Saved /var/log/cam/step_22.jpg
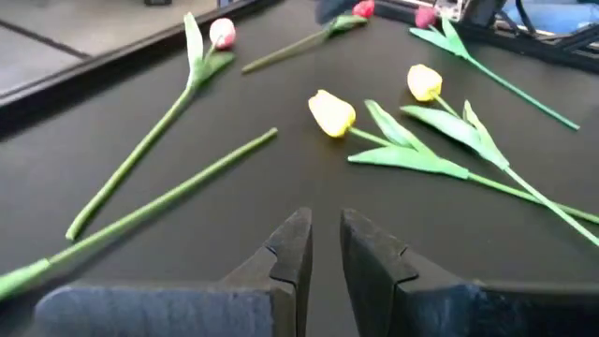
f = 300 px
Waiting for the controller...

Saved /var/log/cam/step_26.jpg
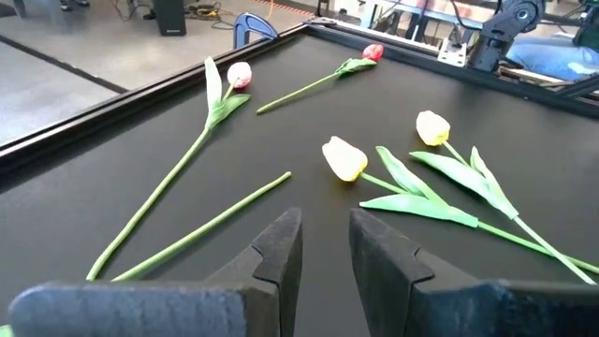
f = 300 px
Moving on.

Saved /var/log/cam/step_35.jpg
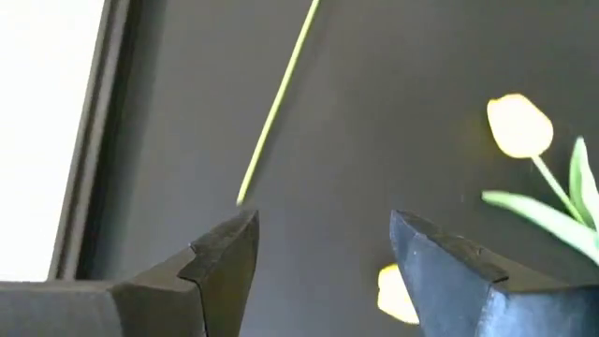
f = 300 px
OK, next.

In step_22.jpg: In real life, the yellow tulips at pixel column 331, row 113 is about 1.8 inches long.
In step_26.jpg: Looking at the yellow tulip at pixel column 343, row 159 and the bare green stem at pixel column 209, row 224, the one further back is the yellow tulip.
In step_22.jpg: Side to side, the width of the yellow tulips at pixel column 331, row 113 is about 1.2 inches.
